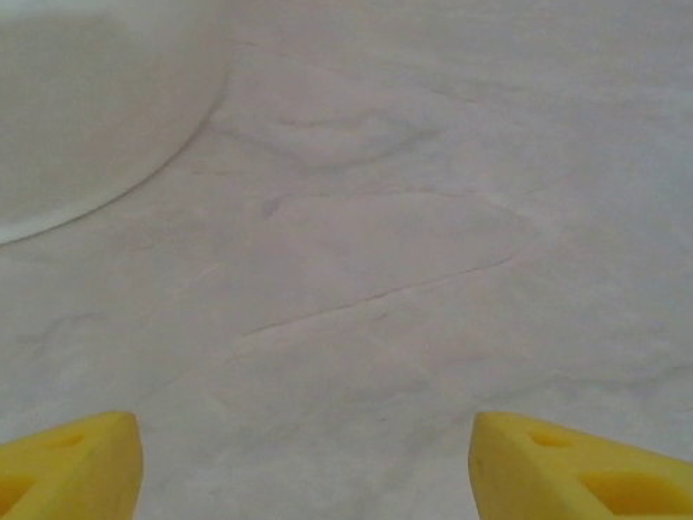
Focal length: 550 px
depth of the point at (578, 273)
Somewhere near 8.1in.

depth of the point at (148, 211)
Somewhere near 7.7in.

depth of the point at (204, 430)
Somewhere near 6.2in.

depth of the point at (142, 321)
Somewhere near 6.8in.

depth of the point at (284, 86)
Somewhere near 9.6in.

depth of the point at (509, 354)
Somewhere near 7.2in.

